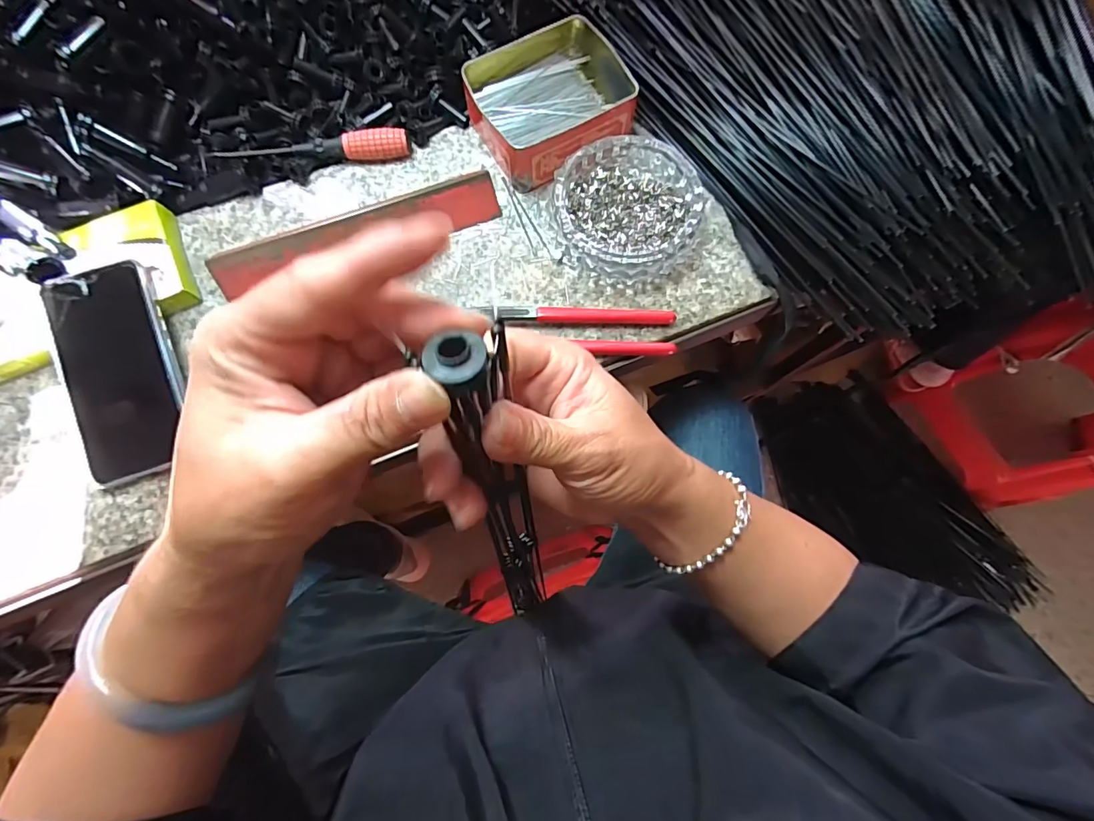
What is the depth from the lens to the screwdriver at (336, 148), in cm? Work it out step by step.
Edge pixels: (210, 153), (412, 152)
True size across the view ~ 17.4 cm
Apparent size = sqrt((412 - 210)**2 + (153 - 152)**2) = 202 px
Focal length ~ 480 px
Depth = focal length * true size / apparent size = 480 * 17.4 / 202 = 41.3 cm
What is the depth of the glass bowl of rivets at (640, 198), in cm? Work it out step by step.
Edge pixels: (552, 207), (708, 207)
True size across the view ~ 12.9 cm
Apparent size = 708 - 552 = 156 px
Depth = focal length * true size / apparent size = 480 * 12.9 / 156 = 39.7 cm
